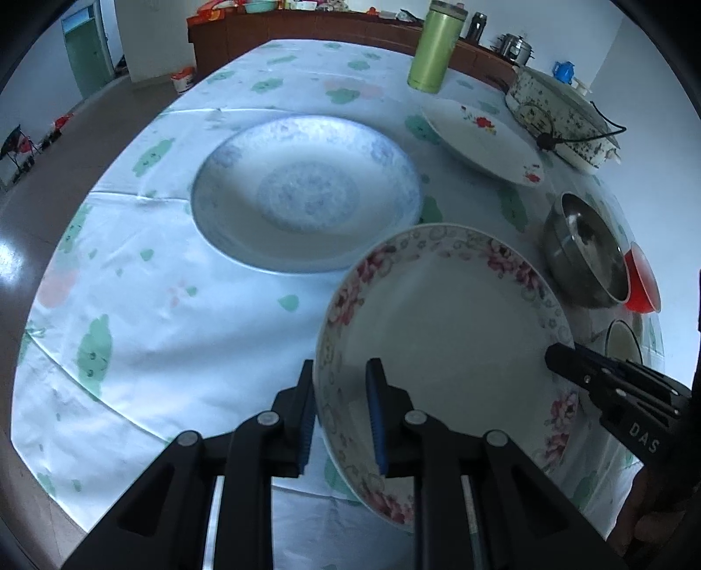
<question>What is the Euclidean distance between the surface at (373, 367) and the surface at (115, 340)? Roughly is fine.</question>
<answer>19cm.</answer>
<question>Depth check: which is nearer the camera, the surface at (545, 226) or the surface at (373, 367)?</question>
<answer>The surface at (373, 367).</answer>
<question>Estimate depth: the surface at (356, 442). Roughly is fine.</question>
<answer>11cm.</answer>
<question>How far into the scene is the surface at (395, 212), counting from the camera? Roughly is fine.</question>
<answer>19cm.</answer>
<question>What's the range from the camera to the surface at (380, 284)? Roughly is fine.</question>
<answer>14cm.</answer>
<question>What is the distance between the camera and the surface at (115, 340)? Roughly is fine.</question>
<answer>15cm.</answer>
